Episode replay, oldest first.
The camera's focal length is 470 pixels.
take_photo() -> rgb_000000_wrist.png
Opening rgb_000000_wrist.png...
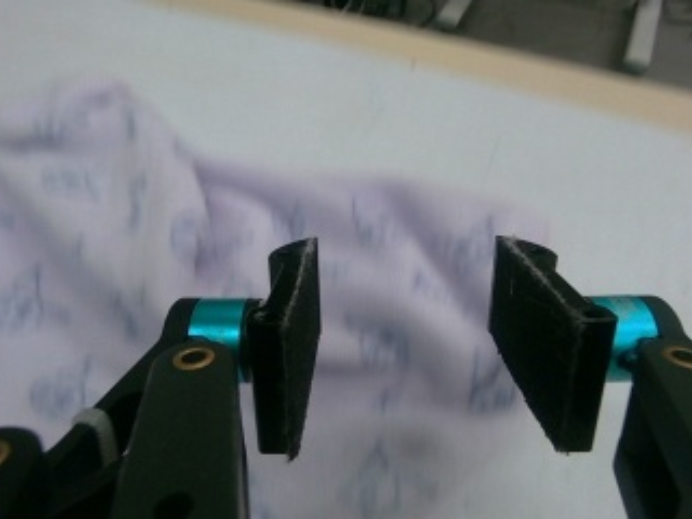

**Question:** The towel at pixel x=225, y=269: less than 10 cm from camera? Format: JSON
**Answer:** {"answer": false}

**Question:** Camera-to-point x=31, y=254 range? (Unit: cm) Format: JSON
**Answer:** {"answer_cm": 22.4}

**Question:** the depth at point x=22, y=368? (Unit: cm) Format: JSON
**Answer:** {"answer_cm": 19.0}

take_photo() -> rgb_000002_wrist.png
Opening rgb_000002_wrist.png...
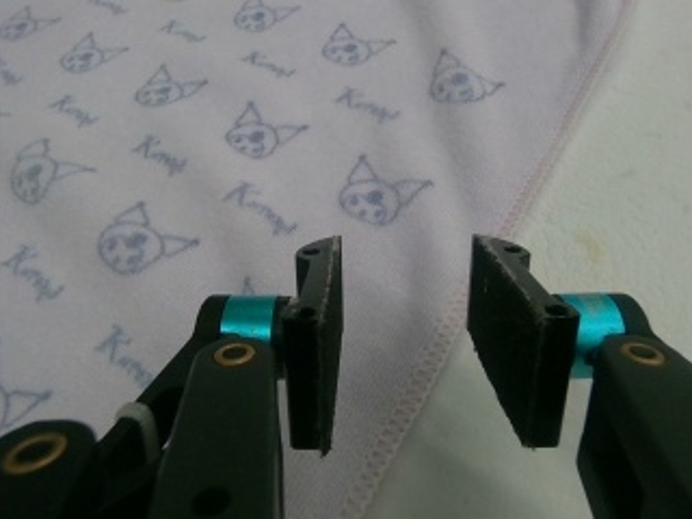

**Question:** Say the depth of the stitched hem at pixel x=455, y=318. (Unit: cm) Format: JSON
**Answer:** {"answer_cm": 12.9}

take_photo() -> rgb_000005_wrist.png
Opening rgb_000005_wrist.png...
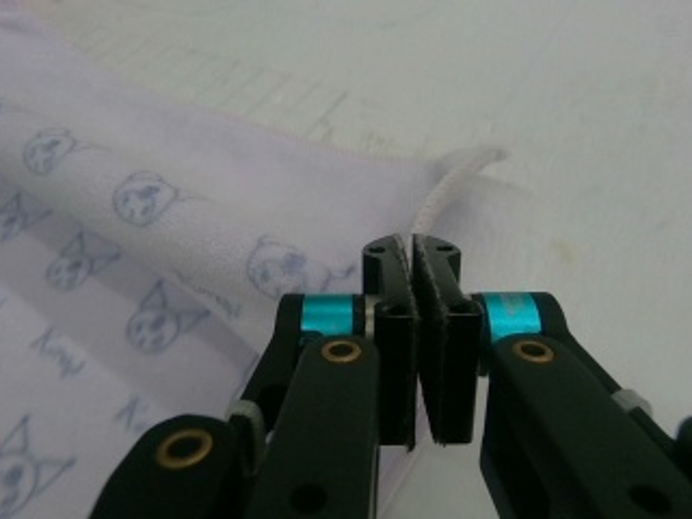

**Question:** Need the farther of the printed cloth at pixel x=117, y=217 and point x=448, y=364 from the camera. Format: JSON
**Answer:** {"answer": "printed cloth at pixel x=117, y=217"}

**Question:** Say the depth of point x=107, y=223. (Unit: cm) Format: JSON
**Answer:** {"answer_cm": 17.5}

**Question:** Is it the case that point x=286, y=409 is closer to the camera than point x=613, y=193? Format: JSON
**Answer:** {"answer": true}

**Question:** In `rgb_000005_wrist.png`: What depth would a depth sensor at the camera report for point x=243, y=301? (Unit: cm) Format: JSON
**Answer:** {"answer_cm": 15.3}

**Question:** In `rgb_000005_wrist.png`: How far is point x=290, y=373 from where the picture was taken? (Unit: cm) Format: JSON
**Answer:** {"answer_cm": 7.3}

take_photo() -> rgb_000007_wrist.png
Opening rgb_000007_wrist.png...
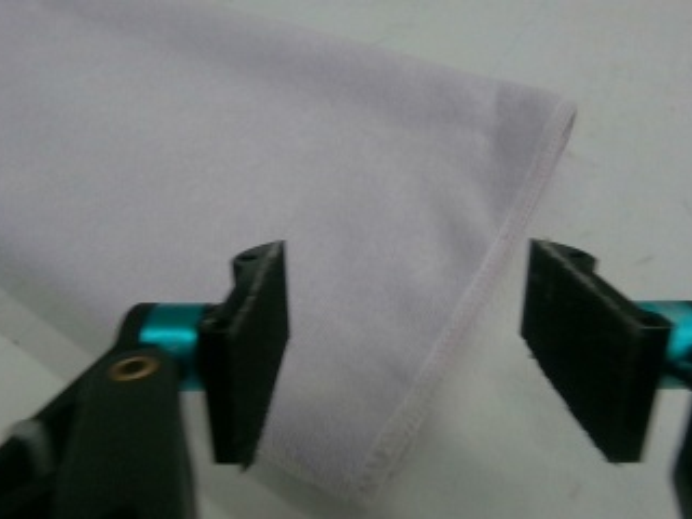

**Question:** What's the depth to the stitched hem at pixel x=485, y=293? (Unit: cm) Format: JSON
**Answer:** {"answer_cm": 16.6}

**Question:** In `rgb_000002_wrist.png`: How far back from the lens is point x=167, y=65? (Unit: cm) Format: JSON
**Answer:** {"answer_cm": 20.8}

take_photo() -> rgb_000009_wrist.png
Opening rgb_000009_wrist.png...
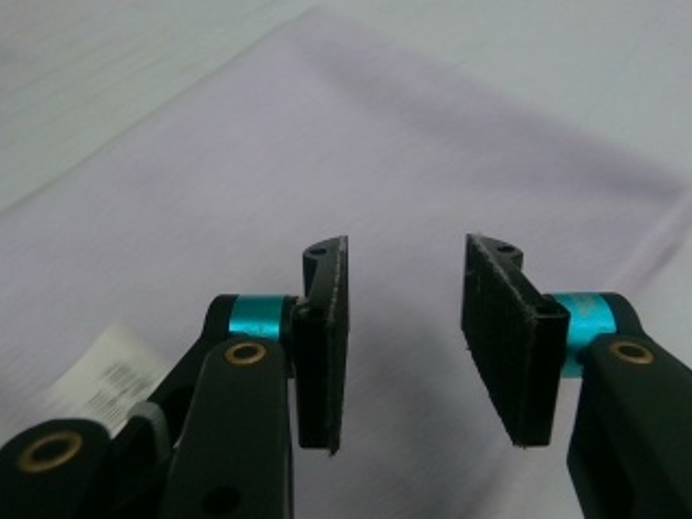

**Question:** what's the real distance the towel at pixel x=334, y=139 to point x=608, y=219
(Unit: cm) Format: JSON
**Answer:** {"answer_cm": 12.2}

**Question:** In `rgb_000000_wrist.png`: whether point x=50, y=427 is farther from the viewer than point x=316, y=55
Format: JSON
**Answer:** {"answer": false}

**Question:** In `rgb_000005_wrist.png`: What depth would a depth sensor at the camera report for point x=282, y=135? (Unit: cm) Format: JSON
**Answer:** {"answer_cm": 21.9}

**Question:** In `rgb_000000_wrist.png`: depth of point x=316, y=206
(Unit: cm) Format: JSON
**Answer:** {"answer_cm": 23.7}

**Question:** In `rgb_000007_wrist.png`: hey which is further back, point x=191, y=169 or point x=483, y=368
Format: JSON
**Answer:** {"answer": "point x=191, y=169"}

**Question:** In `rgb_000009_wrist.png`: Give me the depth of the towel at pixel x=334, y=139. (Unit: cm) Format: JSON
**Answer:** {"answer_cm": 21.7}

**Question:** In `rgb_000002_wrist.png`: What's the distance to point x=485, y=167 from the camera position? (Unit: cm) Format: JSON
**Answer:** {"answer_cm": 15.7}

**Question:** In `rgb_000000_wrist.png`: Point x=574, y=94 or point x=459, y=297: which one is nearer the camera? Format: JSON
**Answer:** {"answer": "point x=459, y=297"}

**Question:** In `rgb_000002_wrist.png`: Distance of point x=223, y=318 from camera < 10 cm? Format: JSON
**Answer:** {"answer": true}

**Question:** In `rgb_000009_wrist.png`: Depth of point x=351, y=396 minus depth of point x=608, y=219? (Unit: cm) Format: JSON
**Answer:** {"answer_cm": -3.8}

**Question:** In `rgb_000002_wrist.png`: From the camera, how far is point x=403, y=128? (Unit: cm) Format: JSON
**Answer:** {"answer_cm": 17.1}

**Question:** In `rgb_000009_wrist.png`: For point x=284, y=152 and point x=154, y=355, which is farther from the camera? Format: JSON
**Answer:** {"answer": "point x=284, y=152"}

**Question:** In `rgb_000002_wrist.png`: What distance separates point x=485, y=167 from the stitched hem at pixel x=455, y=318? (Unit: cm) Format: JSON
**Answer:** {"answer_cm": 5.7}

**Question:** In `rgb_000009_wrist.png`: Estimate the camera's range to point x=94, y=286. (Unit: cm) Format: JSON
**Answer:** {"answer_cm": 17.4}

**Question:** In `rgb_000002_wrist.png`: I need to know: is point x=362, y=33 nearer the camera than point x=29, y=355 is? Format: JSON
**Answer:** {"answer": false}

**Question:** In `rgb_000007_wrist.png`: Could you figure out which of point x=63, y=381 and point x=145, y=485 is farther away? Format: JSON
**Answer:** {"answer": "point x=63, y=381"}

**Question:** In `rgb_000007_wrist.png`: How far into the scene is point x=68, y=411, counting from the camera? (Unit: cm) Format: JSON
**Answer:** {"answer_cm": 6.5}

